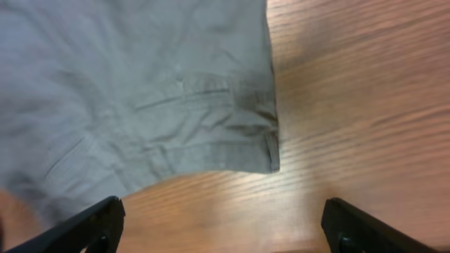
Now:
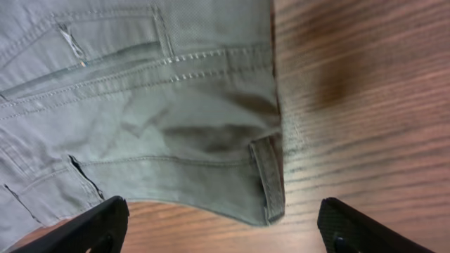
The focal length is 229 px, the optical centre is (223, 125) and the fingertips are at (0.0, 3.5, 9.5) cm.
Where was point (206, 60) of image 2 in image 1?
[248, 97]
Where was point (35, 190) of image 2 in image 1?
[133, 167]
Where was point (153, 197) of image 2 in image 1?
[207, 168]
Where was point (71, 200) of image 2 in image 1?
[154, 173]
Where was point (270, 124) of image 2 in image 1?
[273, 125]
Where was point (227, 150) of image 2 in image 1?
[254, 135]
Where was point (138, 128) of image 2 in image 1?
[209, 127]
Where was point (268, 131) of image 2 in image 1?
[272, 128]
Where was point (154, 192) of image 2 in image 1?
[208, 165]
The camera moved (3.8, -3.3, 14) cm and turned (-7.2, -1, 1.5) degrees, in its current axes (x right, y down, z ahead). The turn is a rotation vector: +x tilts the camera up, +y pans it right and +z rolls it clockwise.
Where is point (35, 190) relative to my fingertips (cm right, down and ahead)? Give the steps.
In image 1: (133, 167)
Lens distortion: small
With the camera's turn undone = (133, 167) rotated by (7.2, 1, -1.5) degrees = (140, 140)
Shift in x = 140 - 35 = 105 px
Pixels from centre = 140 - 223 = -83 px
Depth = (focal length * move right - pixels from centre * move ahead) / shift = (229 * 3.8 - (-83) * 14) / 105 = (870.2 - (-1162)) / 105 = 2032.2 / 105 = 19.4 cm
Right of the camera ≈ -16.1 cm
Down from the camera ≈ 5.6 cm
Offset = (right, down, depth) - fingertips = (-16.1, 5.6, 19.4) - (0.0, 3.5, 9.5) = (-16.1, 2.1, 9.9) cm
Between the fingers? no
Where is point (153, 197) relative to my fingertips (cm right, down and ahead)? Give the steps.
In image 1: (207, 168)
Lens distortion: small
With the camera's turn undone = (207, 168) rotated by (7.2, 1, -1.5) degrees = (212, 139)
Shift in x = 212 - 153 = 59 px
Pixels from centre = 212 - 223 = -11 px
Depth = (focal length * move right - pixels from centre * move ahead) / shift = (229 * 3.8 - (-11) * 14) / 59 = (870.2 - (-154)) / 59 = 1024.2 / 59 = 17.4 cm
Right of the camera = (x - centre x) * depth / focal length = (153 - 223) * 17.4 / 229 = -5.3 cm
Down from the camera = (y - centre y) * depth / focal length = (197 - 125) * 17.4 / 229 = 5.5 cm
Offset = (right, down, depth) - fingertips = (-5.3, 5.5, 17.4) - (0.0, 3.5, 9.5) = (-5.3, 2.0, 7.9) cm
Between the fingers? no
